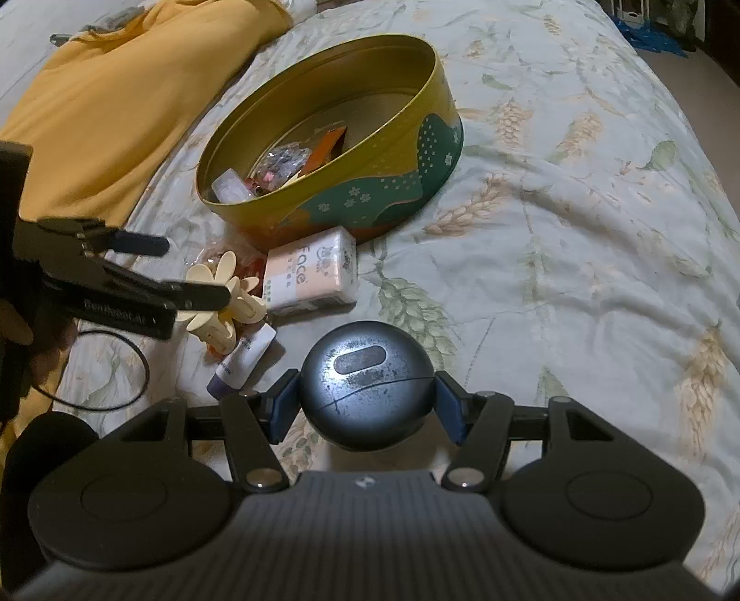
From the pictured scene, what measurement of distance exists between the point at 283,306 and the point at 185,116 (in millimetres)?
558

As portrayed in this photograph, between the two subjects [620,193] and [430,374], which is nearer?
[430,374]

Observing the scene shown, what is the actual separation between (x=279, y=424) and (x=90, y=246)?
0.701 ft

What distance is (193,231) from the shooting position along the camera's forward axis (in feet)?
1.234

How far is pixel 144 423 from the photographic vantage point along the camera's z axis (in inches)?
2.84

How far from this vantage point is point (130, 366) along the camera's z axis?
1.015 feet

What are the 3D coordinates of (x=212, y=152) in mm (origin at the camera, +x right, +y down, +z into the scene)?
(-182, -171, 344)

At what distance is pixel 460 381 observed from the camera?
192 millimetres

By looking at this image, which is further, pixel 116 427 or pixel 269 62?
pixel 269 62

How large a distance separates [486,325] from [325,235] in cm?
13.2

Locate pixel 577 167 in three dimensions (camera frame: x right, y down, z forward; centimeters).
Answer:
(16.4, -10.3, 22.2)

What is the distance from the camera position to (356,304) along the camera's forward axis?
0.819 feet

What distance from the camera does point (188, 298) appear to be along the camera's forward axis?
0.192 metres

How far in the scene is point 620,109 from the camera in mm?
235

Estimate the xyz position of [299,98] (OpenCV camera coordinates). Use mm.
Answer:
(-93, -267, 396)

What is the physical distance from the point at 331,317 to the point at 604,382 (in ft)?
0.620

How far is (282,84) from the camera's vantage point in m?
0.372

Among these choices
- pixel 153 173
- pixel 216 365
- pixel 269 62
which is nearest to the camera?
pixel 216 365

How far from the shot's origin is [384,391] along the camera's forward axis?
0.410 feet

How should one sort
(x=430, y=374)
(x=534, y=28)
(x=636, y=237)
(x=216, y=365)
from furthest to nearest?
(x=534, y=28), (x=216, y=365), (x=636, y=237), (x=430, y=374)

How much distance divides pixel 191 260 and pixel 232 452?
1.149 feet

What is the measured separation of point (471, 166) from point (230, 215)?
20.2cm

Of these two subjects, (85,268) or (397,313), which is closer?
(85,268)
